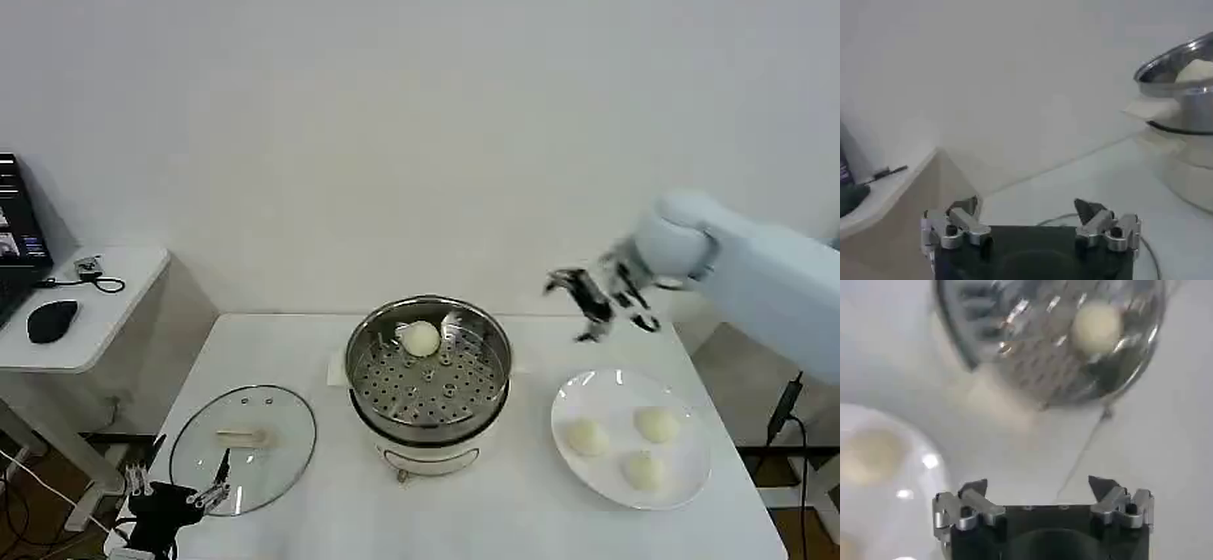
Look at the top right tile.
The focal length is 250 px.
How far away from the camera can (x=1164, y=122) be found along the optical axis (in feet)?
1.251

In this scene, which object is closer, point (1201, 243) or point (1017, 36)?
point (1201, 243)

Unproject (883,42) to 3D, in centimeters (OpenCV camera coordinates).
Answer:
(-36.7, -24.9, 62.3)

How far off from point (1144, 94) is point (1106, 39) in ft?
1.016

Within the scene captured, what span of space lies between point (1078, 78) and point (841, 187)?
0.705 meters

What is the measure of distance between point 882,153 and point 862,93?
17.7 cm

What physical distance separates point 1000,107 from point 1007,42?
0.559ft

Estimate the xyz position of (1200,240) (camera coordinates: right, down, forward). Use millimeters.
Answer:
(248, 143, 367)

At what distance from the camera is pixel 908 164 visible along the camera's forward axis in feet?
2.076

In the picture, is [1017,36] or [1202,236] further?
[1017,36]

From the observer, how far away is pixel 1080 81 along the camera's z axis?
2.225ft

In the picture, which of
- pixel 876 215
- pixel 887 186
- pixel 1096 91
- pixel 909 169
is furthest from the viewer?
pixel 1096 91

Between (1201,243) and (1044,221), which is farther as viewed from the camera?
(1044,221)

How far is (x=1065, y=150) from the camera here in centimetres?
73.9

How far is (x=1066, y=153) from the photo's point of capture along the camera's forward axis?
2.432ft

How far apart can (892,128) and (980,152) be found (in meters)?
0.259

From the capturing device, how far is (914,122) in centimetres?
69.2

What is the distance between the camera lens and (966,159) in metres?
0.735

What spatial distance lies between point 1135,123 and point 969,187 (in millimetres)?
521

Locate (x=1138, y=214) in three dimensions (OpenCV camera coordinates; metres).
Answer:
(0.202, 0.133, 0.459)

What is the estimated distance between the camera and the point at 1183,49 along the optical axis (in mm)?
487

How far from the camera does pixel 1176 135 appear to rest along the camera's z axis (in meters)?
0.358

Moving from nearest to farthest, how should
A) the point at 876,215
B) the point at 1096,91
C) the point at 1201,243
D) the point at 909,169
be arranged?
1. the point at 1201,243
2. the point at 876,215
3. the point at 909,169
4. the point at 1096,91
